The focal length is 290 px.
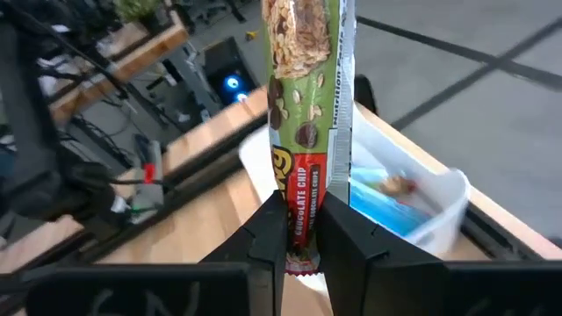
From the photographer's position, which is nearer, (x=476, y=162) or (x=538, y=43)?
(x=476, y=162)

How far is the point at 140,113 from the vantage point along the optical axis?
238.4cm

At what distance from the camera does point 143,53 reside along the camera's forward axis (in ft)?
3.970

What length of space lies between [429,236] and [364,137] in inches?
5.32

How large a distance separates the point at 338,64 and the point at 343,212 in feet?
0.150

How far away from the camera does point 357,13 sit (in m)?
2.537

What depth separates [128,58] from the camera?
48.47 inches

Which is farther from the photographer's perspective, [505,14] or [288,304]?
[505,14]

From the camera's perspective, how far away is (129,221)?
0.417 meters

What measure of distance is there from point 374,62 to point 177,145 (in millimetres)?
1699

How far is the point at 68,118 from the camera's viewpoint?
1.234 m

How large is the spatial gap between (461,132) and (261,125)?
116.4cm

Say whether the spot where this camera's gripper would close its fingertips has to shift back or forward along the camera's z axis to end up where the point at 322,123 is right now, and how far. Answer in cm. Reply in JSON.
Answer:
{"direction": "back", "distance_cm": 2.0}

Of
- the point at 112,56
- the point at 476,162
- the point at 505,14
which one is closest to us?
the point at 476,162

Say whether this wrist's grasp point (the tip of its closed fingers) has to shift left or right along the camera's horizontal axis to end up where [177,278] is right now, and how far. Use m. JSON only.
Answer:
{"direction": "left", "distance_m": 0.022}

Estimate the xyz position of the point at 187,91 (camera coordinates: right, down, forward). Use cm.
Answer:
(-74.9, -52.3, 233.5)

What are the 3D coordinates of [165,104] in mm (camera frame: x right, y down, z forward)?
(-946, -431, 2378)

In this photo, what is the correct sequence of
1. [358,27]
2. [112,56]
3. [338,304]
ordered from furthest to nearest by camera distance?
[358,27] > [112,56] > [338,304]

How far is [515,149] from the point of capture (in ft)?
3.633

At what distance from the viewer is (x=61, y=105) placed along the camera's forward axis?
3.958 ft

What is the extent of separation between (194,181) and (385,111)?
4.441 ft

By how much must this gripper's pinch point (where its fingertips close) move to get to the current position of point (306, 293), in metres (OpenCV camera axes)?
(0.015, 0.112, 0.160)

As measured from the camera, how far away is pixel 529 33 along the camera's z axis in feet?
4.879

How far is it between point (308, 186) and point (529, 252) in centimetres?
21.8

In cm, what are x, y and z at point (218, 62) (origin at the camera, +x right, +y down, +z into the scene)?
(-37.2, -56.9, 174.9)

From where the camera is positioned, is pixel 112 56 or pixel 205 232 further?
pixel 112 56

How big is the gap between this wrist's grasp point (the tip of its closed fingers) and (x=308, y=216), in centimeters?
1.5
